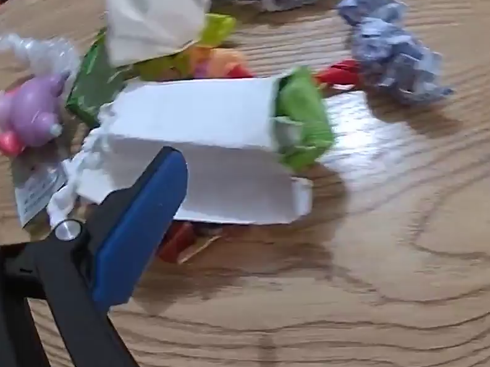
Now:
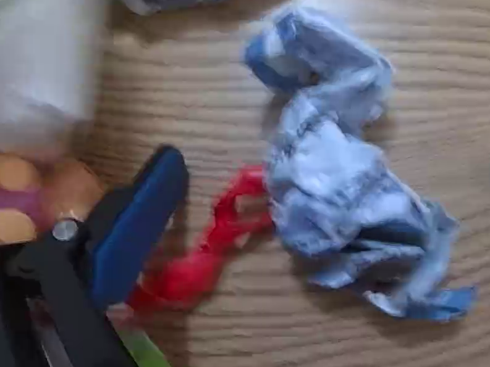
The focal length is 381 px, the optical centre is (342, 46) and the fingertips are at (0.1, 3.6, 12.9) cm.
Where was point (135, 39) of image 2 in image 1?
[268, 25]
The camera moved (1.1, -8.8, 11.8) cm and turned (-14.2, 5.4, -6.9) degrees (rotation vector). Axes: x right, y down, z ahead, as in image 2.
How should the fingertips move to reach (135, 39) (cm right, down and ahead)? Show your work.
In image 1: (268, 25)
Lens distortion: significant, but it mostly cancels in the depth
Without the rotation = (268, 25) rotated by (14.2, -5.4, 6.9) degrees = (234, -87)
Shift in y = -87 - 39 = -126 px
Pixels from centre = -87 - 46 = -133 px
Depth = (focal length × move down - pixels from centre × move ahead) / shift = (381 × (-8.8) - (-133) × 11.8) / (-126) = (-3352.8 - (-1569.4)) / (-126) = -1783.4 / (-126) = 14.2 cm
Right of the camera ≈ -8.7 cm
Down from the camera ≈ -0.3 cm
From the fingertips = (right, down, depth) - fingertips = (-8.7, -0.3, 14.2) - (0.1, 3.6, 12.9) = (-8.8, -3.9, 1.3) cm
If I closed now, would that point be between the fingertips? no
